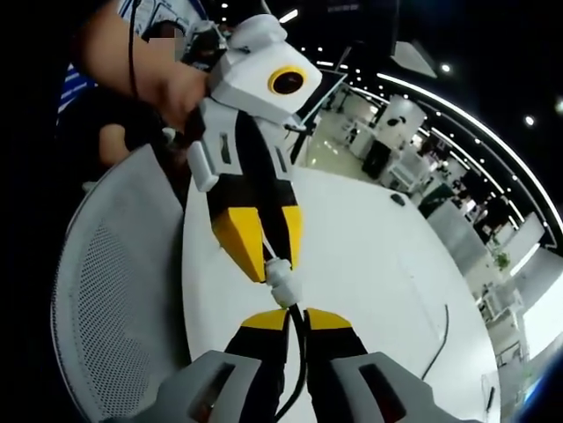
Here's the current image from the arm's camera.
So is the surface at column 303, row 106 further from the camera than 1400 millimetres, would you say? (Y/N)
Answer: N
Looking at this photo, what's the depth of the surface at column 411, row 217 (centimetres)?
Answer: Maybe 84.1 centimetres.
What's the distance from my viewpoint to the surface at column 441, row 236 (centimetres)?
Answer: About 84.7 centimetres.
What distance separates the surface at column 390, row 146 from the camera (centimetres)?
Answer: Estimated at 289.3 centimetres.
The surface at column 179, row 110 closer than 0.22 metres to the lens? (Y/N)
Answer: Y
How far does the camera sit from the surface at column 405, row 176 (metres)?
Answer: That's 2.345 metres.
